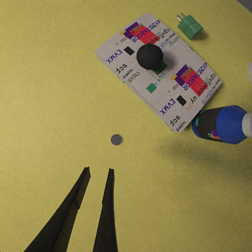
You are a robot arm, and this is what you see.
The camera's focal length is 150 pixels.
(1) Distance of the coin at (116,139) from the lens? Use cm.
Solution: approximately 24.2 centimeters
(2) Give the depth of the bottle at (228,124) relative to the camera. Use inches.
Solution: approximately 5.9 inches
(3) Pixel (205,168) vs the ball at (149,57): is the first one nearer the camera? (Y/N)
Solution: N
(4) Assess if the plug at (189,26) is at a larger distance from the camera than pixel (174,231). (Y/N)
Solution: N
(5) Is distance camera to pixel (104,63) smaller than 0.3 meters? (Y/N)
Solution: Y
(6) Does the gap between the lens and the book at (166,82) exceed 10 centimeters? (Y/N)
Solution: Y
